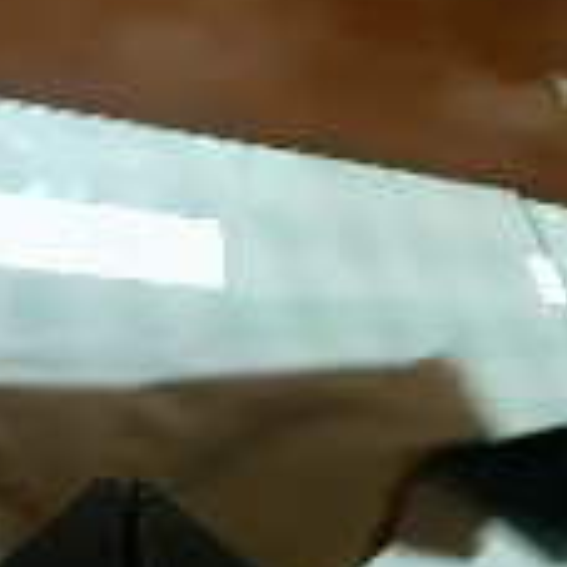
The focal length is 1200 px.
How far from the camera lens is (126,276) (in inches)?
30.45

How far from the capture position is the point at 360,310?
0.905m

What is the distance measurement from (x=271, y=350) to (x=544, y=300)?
1.126ft

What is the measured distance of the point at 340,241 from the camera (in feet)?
3.070

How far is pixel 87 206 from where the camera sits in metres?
0.786

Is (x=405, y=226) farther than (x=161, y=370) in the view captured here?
Yes

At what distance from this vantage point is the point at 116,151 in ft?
2.733

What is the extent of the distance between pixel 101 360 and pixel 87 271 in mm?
66

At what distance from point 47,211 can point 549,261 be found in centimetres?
52.5

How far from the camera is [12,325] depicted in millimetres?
693

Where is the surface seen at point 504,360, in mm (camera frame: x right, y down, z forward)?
(176, 62, 984)

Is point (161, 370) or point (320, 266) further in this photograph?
point (320, 266)

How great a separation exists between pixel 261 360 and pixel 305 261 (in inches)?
4.58

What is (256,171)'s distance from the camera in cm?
91.8

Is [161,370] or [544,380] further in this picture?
[544,380]

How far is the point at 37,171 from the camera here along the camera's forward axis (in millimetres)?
776

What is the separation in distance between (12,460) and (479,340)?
0.474 m

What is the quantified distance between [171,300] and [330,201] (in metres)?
0.215

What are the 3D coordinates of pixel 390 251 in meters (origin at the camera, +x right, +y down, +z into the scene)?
(0.084, -0.025, 0.969)

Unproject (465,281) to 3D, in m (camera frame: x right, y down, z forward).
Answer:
(0.148, -0.002, 1.010)

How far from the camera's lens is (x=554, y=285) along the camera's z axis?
1092 mm
